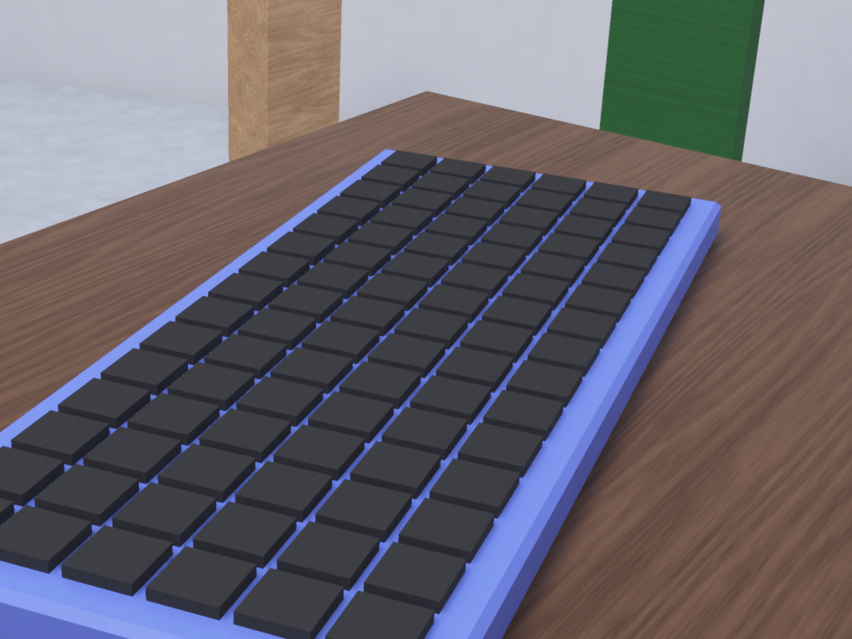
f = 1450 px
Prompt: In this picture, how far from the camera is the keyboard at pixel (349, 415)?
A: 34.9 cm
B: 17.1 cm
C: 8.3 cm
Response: A

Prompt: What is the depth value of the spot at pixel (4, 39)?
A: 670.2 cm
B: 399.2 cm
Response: B

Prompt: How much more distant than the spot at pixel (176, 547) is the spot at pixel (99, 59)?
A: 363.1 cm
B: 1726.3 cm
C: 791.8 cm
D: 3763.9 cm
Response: A

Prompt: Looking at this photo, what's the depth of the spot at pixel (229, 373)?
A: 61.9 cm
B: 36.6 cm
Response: B

